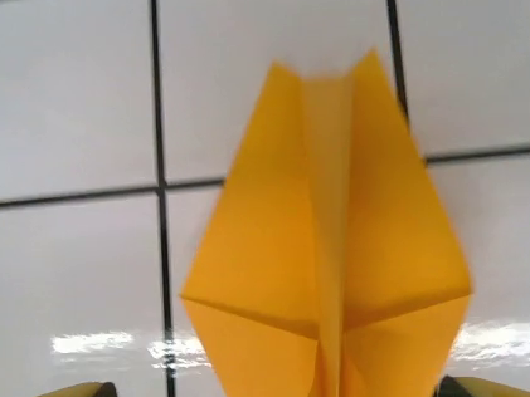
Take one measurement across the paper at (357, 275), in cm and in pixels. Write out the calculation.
Real size ≈ 10.4 cm
Edges: (203, 342), (453, 235)
Size in the image = √((453 − 203)² + (342 − 235)²) = 272 px
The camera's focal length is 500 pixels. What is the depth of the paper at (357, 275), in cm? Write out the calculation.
Depth = focal length × real size / size in the image = 500 × 10.4 / 272 = 19.1 cm
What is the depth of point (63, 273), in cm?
21.0
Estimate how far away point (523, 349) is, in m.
0.177
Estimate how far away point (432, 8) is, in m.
0.195
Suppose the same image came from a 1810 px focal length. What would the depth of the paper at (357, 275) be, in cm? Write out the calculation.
Depth = focal length × real size / size in the image = 1810 × 10.4 / 272 = 69.2 cm
